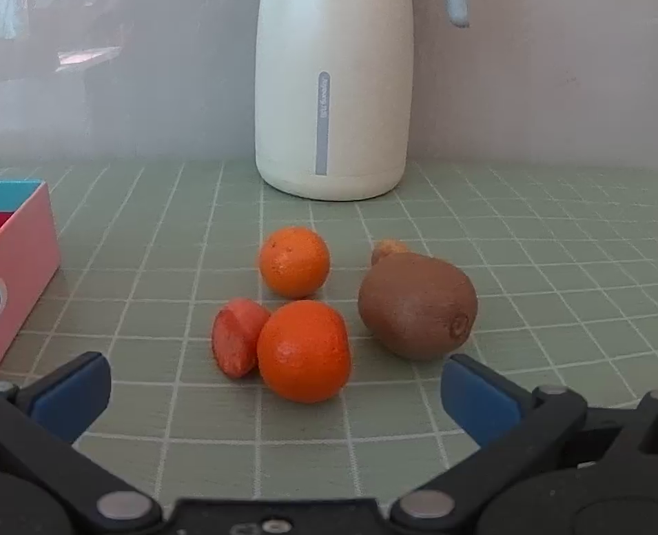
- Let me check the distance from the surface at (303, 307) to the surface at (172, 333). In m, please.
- They're about 0.081 m apart.
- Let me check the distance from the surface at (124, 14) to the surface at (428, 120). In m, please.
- They're about 0.313 m apart.
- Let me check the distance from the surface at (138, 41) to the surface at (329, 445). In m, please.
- They're about 0.406 m apart.
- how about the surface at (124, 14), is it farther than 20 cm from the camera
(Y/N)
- Y.
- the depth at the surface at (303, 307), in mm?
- Somewhere near 204 mm.
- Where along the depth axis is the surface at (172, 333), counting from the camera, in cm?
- About 24.5 cm.
